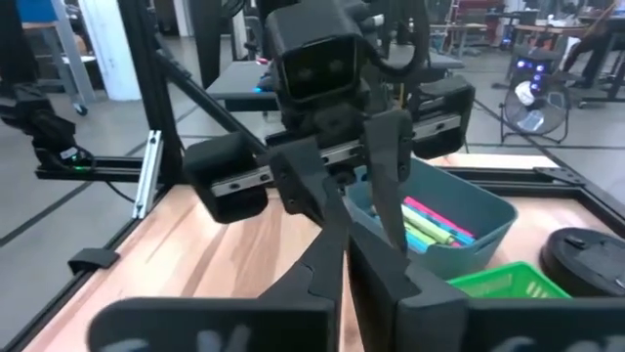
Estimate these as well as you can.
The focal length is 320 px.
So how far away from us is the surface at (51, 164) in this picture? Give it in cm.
59 cm
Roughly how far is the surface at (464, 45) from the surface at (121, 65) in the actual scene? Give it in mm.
4246 mm
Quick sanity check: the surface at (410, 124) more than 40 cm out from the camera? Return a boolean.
false
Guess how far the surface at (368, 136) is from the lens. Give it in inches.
7 in
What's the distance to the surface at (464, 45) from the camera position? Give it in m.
4.16 m
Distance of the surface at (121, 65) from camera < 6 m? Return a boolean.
true
